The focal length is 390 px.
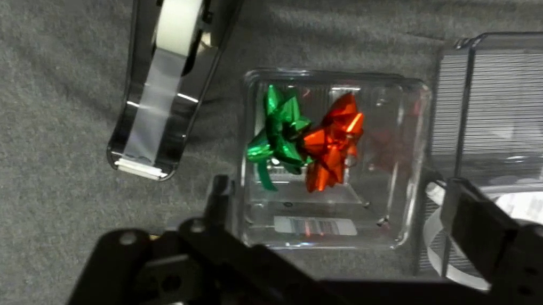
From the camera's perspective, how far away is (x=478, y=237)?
0.448 ft

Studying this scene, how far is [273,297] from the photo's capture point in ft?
0.27

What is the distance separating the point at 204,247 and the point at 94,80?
0.23 meters

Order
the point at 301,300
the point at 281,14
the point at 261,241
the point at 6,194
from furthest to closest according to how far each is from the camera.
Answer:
the point at 6,194, the point at 281,14, the point at 261,241, the point at 301,300

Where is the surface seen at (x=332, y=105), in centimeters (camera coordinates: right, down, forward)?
(3.9, -3.0, 25.0)

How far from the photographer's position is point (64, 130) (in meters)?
0.30

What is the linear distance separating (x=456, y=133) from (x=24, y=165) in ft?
1.13

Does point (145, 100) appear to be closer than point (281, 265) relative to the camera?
No

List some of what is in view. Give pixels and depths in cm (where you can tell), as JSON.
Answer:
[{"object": "green bow", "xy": [282, 128], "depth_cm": 23.0}, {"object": "shiny red ribbon bow", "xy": [334, 147], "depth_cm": 23.7}, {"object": "small clear box", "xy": [336, 240]}]

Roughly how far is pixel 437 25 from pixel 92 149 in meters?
0.28

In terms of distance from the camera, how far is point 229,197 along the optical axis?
13.6 cm

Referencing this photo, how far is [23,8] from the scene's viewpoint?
267mm

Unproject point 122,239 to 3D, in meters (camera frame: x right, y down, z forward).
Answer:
(-0.040, 0.023, 0.105)

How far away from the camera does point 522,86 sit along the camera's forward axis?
317 mm

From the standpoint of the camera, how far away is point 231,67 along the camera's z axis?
11.48 inches

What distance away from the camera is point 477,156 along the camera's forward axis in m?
0.33

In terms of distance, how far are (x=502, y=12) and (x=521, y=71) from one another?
0.05 m

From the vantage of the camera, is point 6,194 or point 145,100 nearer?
point 145,100
